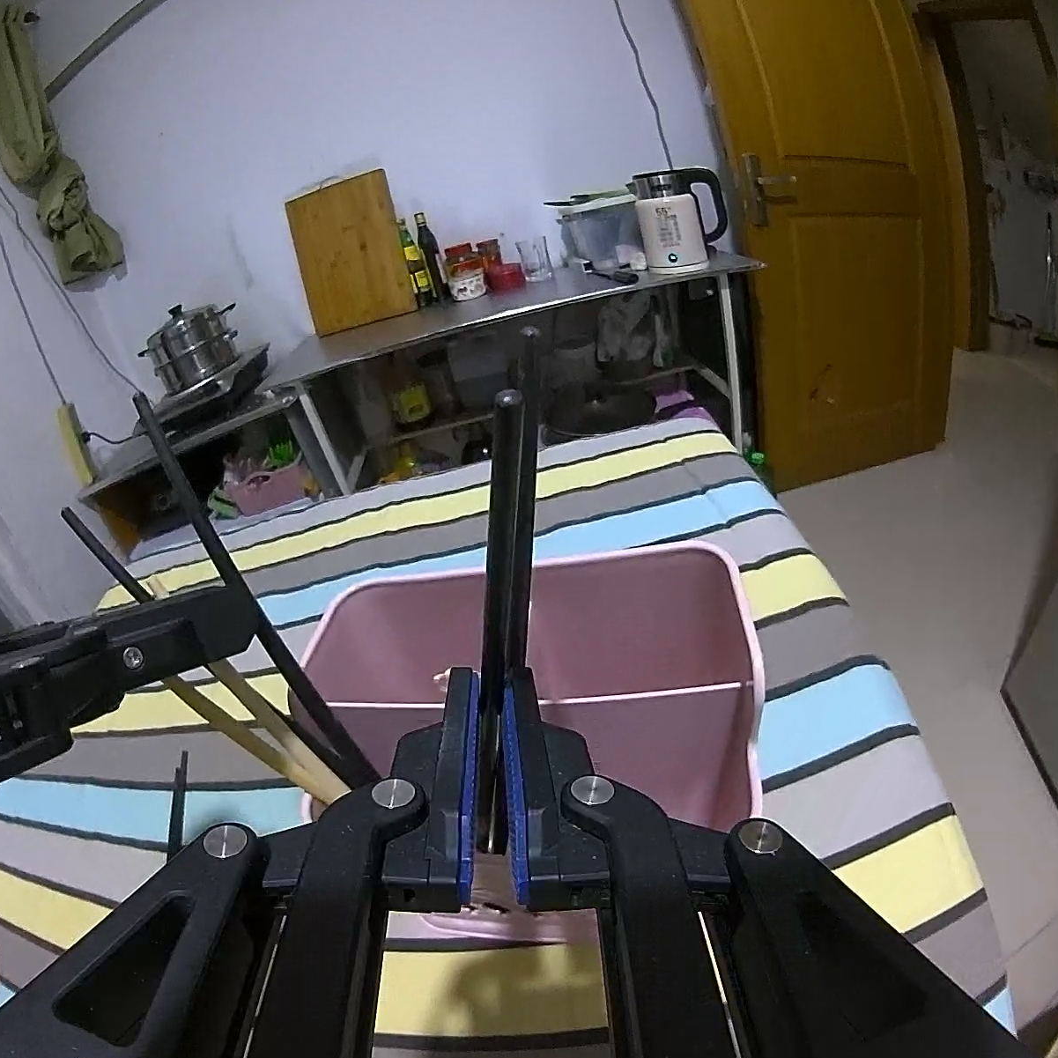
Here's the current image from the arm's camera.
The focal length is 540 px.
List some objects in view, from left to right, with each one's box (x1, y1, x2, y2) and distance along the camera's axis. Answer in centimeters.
1. stainless steel pot: [139, 303, 239, 395], 119.6 cm
2. pink plastic container: [224, 456, 309, 516], 126.9 cm
3. wooden cutting board: [285, 170, 416, 336], 133.0 cm
4. pink plastic container: [303, 542, 764, 831], 19.8 cm
5. clear plastic container: [447, 329, 509, 411], 145.7 cm
6. drinking glass: [515, 235, 554, 282], 132.0 cm
7. clear plastic container: [558, 194, 643, 272], 118.8 cm
8. white electric kettle: [629, 167, 727, 271], 94.1 cm

